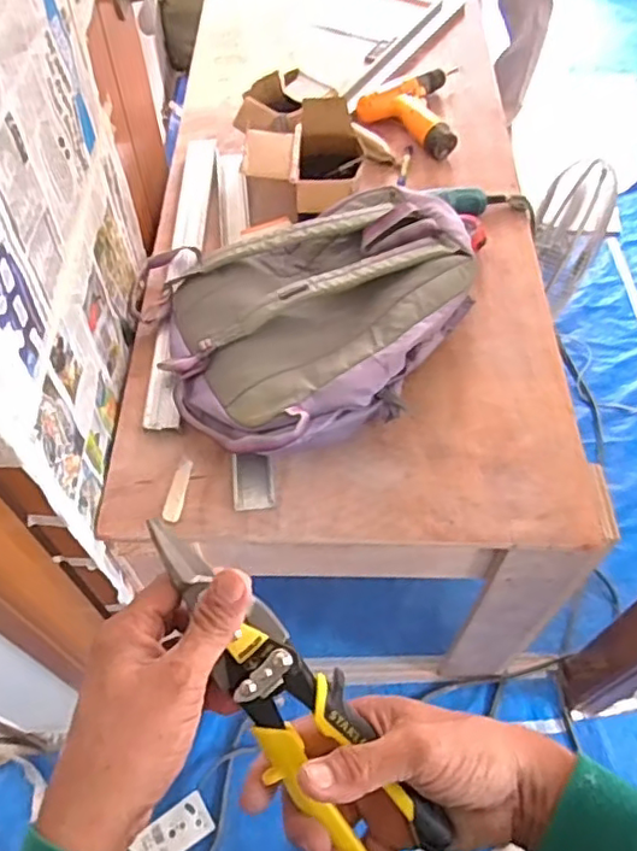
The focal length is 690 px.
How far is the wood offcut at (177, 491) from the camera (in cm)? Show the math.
Opposite edges: (189, 459), (167, 522)
Physical span ≈ 8.4 cm
Apparent span = √((189 - 167)² + (522 - 459)²) = 67 px
Distance from the camera = focal length × physical span / apparent span = 690 × 8.4 / 67 = 86.5 cm
